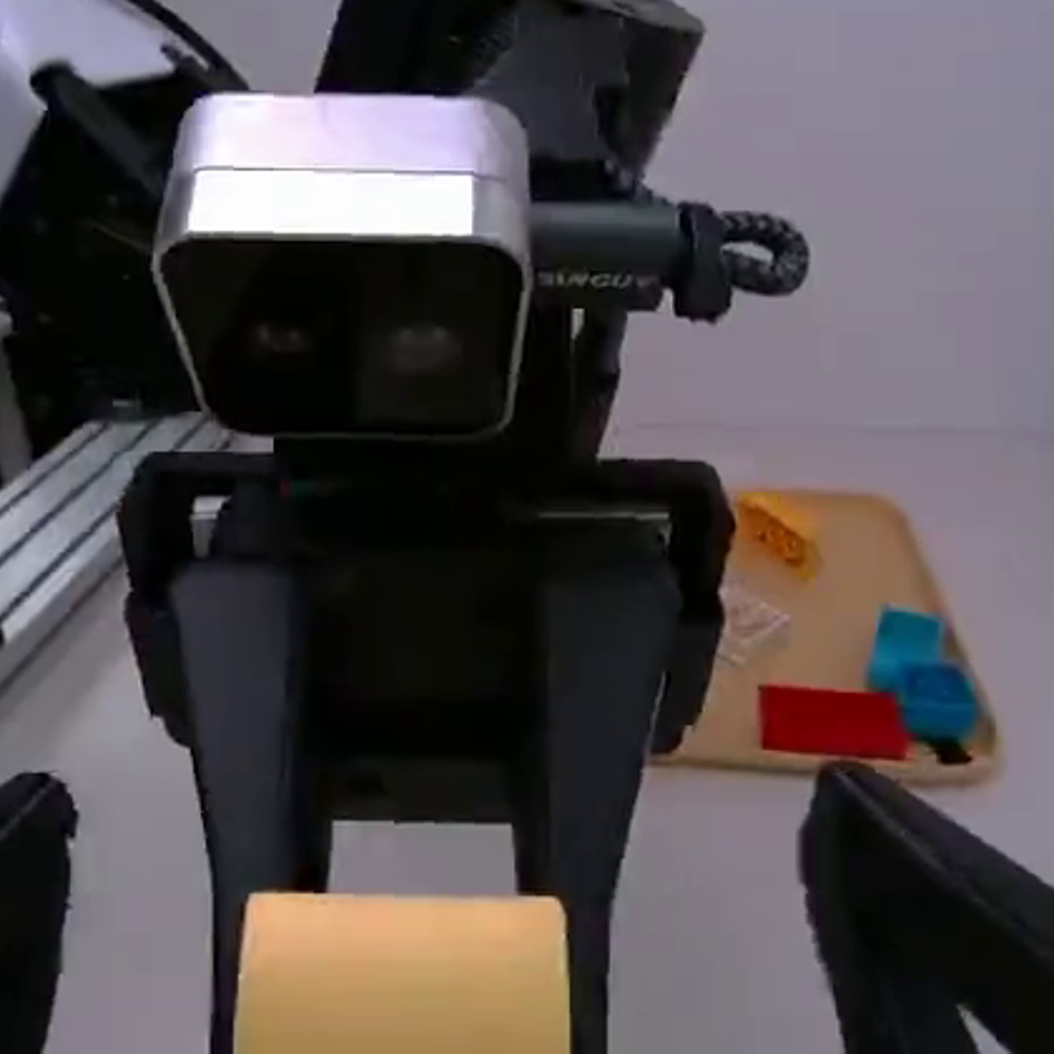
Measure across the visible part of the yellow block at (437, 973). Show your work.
Real span: about 3.1 cm
Opposite edges: (239, 973), (568, 973)
Apparent span = 568 - 239 = 329 px
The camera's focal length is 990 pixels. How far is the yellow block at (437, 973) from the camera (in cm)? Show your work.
Distance from the camera = focal length * real span / apparent span = 990 * 3.1 / 329 = 9.3 cm
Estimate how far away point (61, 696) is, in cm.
55.6
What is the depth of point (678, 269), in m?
0.121
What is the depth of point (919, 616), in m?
0.531
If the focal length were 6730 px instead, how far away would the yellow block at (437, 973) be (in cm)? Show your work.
Distance from the camera = focal length * real span / apparent span = 6730 * 3.1 / 329 = 63.4 cm
